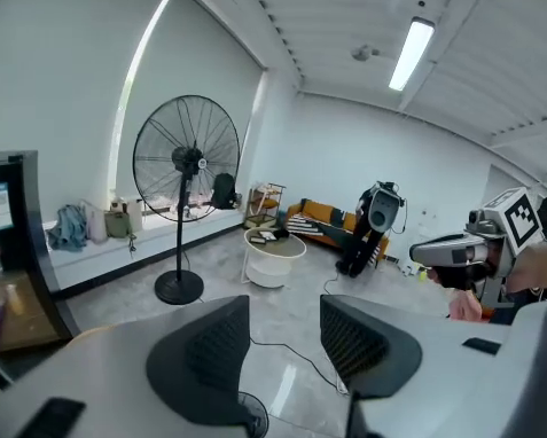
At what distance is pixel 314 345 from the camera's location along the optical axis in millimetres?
1114

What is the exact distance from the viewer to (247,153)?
252.8cm

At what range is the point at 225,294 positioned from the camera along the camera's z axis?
1.454 m

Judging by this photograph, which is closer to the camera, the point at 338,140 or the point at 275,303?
the point at 275,303

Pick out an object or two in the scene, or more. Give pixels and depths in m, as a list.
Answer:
- fan [186,165]: 1.013 m

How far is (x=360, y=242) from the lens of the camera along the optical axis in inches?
83.66

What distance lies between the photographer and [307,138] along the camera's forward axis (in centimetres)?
305.8

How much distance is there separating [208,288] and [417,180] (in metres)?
3.595

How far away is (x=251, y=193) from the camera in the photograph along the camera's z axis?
2.753m

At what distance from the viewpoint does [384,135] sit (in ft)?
8.450

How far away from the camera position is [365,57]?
125.4 centimetres

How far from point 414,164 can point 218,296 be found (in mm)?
3585

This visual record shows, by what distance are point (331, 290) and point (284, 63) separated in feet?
10.579

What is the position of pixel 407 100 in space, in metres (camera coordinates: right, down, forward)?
(2.014, -1.819, 1.867)

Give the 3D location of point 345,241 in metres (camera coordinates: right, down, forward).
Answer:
(1.131, 0.361, 2.584)

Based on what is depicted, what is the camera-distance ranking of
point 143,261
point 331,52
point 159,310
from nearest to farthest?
point 159,310, point 143,261, point 331,52

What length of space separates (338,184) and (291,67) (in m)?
2.212

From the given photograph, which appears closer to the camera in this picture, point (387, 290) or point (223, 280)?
point (223, 280)
